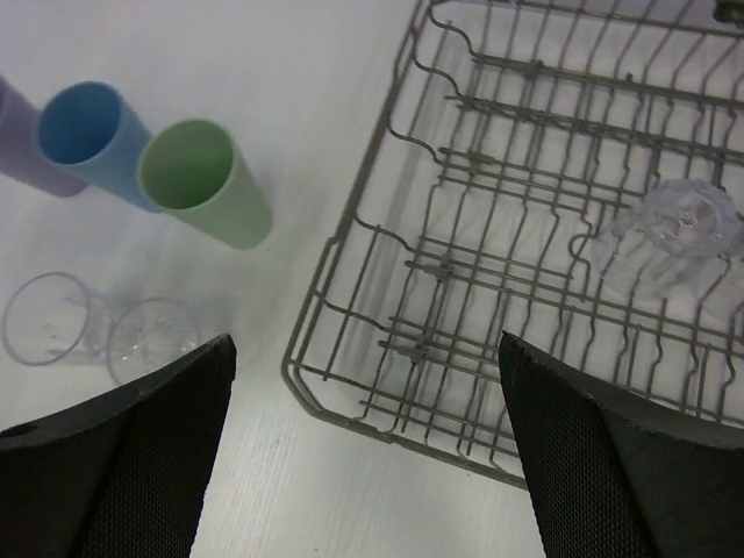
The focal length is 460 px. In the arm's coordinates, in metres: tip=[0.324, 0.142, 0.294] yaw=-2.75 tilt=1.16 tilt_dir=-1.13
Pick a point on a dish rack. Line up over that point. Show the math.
Dish rack: at (533, 116)
Going straight down, the gripper lands at: (405, 389)
Error right in the image: about 0.143 m
Error up in the image: about 0.278 m
Image right, in the arm's axes = (cos(yaw), sin(yaw)) = (cos(-2.75), sin(-2.75)) = (-0.924, -0.382)
Image up, in the arm's axes = (-sin(yaw), cos(yaw)) = (0.382, -0.924)
Move = error right * image right + error up * image up = 0.143 * (-0.924, -0.382) + 0.278 * (0.382, -0.924) = (-0.026, -0.311) m
New position = tip + move = (0.324, 0.142) + (-0.026, -0.311) = (0.298, -0.169) m
Distance to move = sqrt((-0.026)^2 + (-0.311)^2) = 0.312 m
Already lined up (within 0.02 m)? 0.312 >= 0.02, so no
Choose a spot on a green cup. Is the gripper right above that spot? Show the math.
Green cup: at (192, 169)
Going straight down, the gripper lands at: (405, 389)
Error right in the image: about -0.190 m
Error up in the image: about 0.198 m
Image right, in the arm's axes = (cos(yaw), sin(yaw)) = (cos(-2.75), sin(-2.75)) = (-0.924, -0.382)
Image up, in the arm's axes = (-sin(yaw), cos(yaw)) = (0.382, -0.924)
Move = error right * image right + error up * image up = -0.190 * (-0.924, -0.382) + 0.198 * (0.382, -0.924) = (0.251, -0.110) m
New position = tip + move = (0.324, 0.142) + (0.251, -0.110) = (0.575, 0.032) m
Distance to move = sqrt(0.251^2 + (-0.110)^2) = 0.274 m
Lined up (within 0.02 m)? 0.274 >= 0.02, so no
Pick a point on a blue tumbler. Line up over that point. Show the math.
Blue tumbler: at (91, 136)
Going straight down, the gripper lands at: (405, 389)
Error right in the image: about -0.301 m
Error up in the image: about 0.245 m
Image right, in the arm's axes = (cos(yaw), sin(yaw)) = (cos(-2.75), sin(-2.75)) = (-0.924, -0.382)
Image up, in the arm's axes = (-sin(yaw), cos(yaw)) = (0.382, -0.924)
Move = error right * image right + error up * image up = -0.301 * (-0.924, -0.382) + 0.245 * (0.382, -0.924) = (0.372, -0.111) m
New position = tip + move = (0.324, 0.142) + (0.372, -0.111) = (0.696, 0.031) m
Distance to move = sqrt(0.372^2 + (-0.111)^2) = 0.388 m
Already lined up (within 0.02 m)? 0.388 >= 0.02, so no
